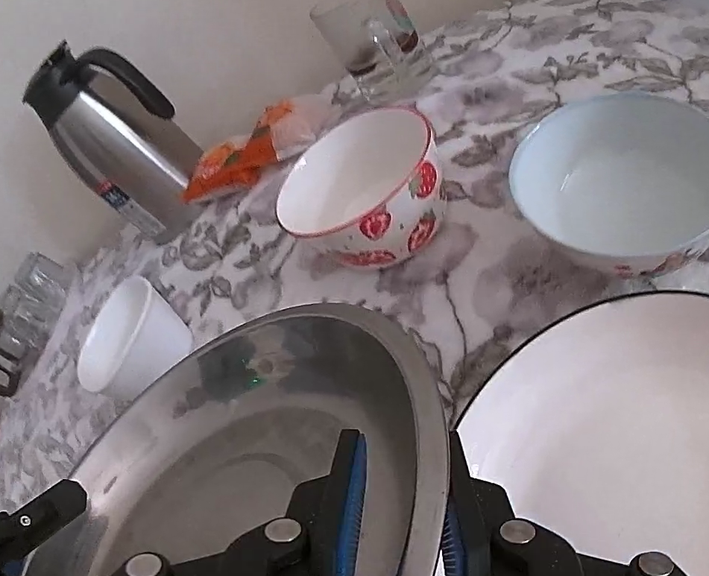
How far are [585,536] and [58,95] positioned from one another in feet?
1.900

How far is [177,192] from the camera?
0.498 metres

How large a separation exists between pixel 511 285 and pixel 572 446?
9.6cm

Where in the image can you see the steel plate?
(251,468)

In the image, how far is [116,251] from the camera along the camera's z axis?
653 mm

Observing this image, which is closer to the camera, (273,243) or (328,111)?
(273,243)

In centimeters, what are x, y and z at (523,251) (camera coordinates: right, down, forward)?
(9.5, -2.2, 24.7)

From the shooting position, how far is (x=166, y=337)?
35.5 cm

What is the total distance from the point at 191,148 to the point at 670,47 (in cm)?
50.9

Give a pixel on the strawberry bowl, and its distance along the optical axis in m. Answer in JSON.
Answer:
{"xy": [362, 185], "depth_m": 0.343}

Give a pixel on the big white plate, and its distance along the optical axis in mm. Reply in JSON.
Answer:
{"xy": [669, 454], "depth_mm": 149}

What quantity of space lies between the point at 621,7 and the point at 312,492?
478mm

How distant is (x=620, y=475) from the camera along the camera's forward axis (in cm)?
15.7

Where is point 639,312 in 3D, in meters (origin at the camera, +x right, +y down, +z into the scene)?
(0.120, 0.009, 0.167)

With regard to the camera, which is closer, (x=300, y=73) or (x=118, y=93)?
(x=118, y=93)

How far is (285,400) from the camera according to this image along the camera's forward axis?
18.0cm

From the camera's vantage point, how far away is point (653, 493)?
0.144 metres

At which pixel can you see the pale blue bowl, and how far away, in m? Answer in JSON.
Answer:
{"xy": [626, 181], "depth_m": 0.212}

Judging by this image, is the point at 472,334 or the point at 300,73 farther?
the point at 300,73

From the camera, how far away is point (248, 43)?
0.516m

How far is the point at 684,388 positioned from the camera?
0.158 metres
